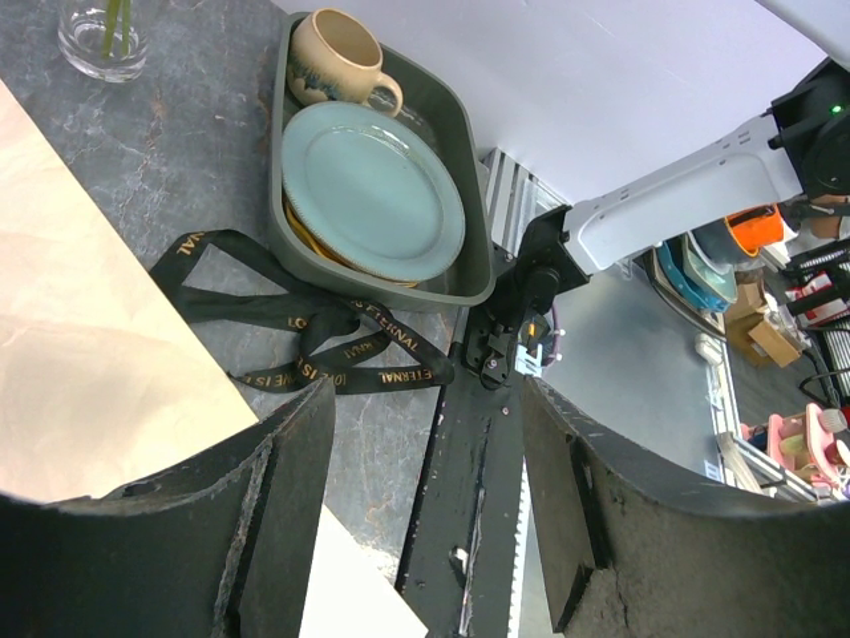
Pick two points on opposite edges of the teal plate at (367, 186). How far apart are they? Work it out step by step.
Actual size ≈ 21.7 cm
Opposite edges: (286, 129), (458, 253)
Size in pixels = √((458 − 286)² + (253 − 129)²) = 212 px
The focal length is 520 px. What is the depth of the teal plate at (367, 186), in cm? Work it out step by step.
Depth = focal length × actual size ÷ size in pixels = 520 × 21.7 ÷ 212 = 53.2 cm
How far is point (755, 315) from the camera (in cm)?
286.0
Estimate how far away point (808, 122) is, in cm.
37.3
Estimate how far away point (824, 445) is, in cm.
218.8
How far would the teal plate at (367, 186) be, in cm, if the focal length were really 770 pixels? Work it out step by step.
Depth = focal length × actual size ÷ size in pixels = 770 × 21.7 ÷ 212 = 78.8 cm
